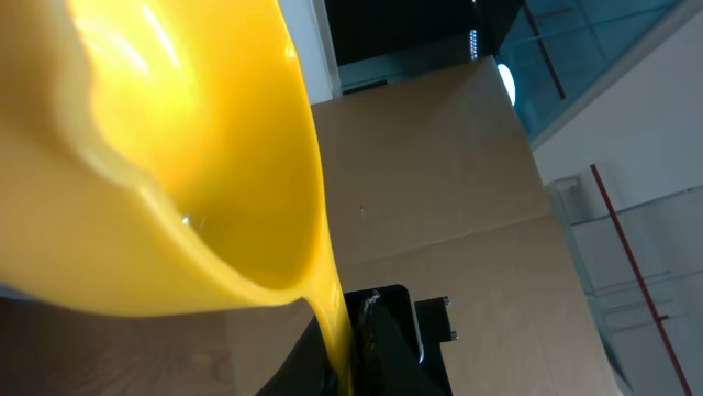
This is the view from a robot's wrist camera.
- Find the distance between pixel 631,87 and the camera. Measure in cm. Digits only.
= 163.2
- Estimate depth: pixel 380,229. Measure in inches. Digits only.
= 31.4
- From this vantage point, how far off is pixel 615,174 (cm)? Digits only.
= 247.0
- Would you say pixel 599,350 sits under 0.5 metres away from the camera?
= no
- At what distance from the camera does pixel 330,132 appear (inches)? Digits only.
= 33.7
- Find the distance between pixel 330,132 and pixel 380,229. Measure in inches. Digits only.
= 10.3
